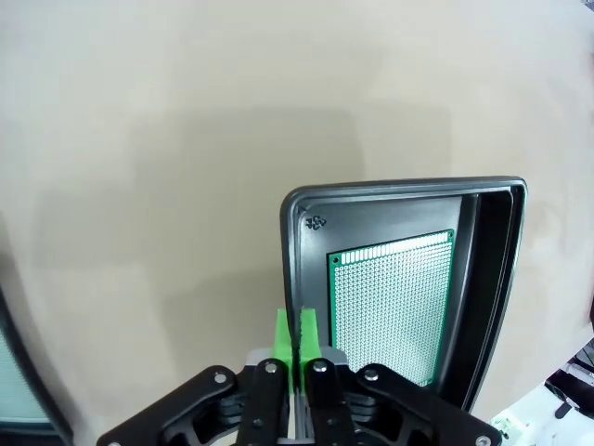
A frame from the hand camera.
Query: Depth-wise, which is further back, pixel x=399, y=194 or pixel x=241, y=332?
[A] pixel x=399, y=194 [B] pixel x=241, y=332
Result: B
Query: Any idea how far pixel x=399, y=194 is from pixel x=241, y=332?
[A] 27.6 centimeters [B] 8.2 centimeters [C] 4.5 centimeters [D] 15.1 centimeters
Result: D
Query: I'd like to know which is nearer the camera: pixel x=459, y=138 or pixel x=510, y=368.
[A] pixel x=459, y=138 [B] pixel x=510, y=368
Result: A
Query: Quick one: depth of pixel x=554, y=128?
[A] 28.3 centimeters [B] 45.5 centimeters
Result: A
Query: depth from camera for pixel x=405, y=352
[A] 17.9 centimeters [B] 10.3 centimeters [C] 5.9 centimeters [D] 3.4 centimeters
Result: A
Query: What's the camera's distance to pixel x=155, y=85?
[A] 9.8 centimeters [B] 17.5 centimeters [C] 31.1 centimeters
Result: B
